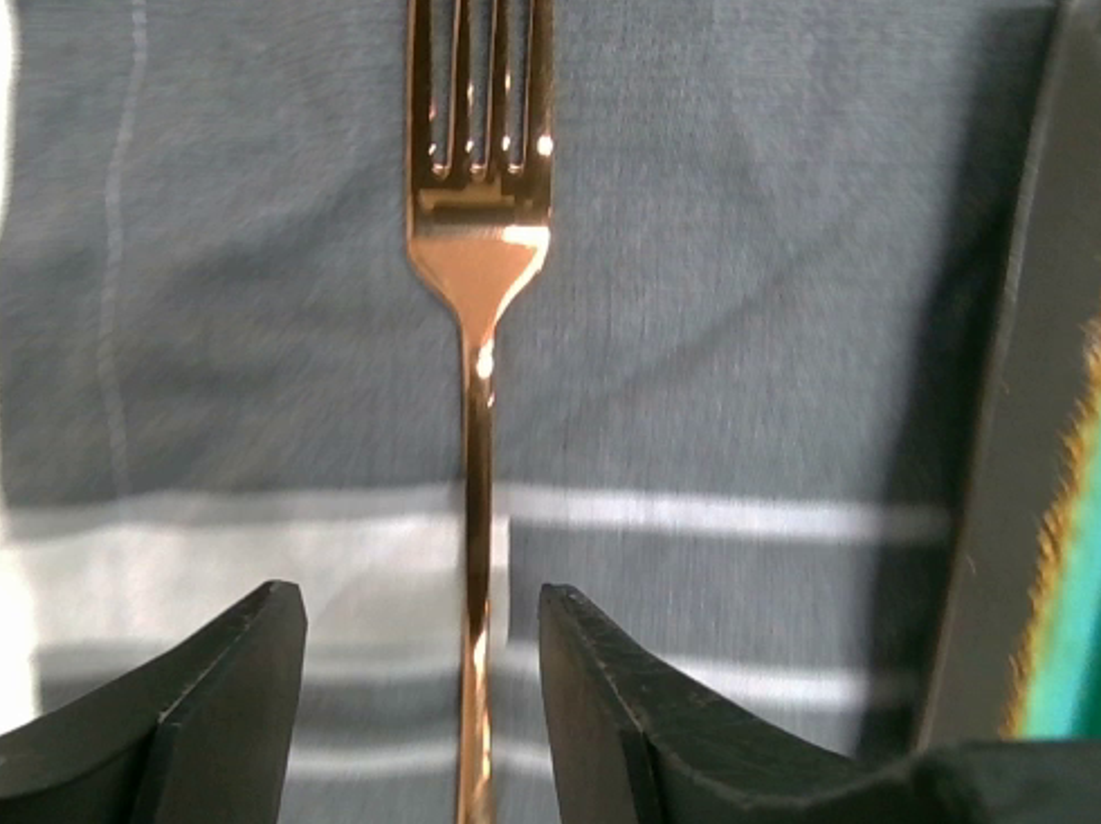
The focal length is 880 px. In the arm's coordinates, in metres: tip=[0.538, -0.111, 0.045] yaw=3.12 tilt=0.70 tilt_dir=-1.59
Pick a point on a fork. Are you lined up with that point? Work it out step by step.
Fork: at (479, 200)
Spot straight below the gripper: (416, 588)
Error right in the image ~ 0.012 m
Error up in the image ~ 0.065 m
Image right, in the arm's axes = (cos(yaw), sin(yaw)) = (cos(3.12), sin(3.12)) = (-1.000, 0.022)
Image up, in the arm's axes = (-sin(yaw), cos(yaw)) = (-0.022, -1.000)
Move = error right * image right + error up * image up = 0.012 * (-1.000, 0.022) + 0.065 * (-0.022, -1.000) = (-0.013, -0.065) m
New position = tip + move = (0.538, -0.111) + (-0.013, -0.065) = (0.525, -0.176) m
Distance to move = sqrt((-0.013)**2 + (-0.065)**2) = 0.066 m
Lined up (within 0.02 m)? 0.066 >= 0.02, so no
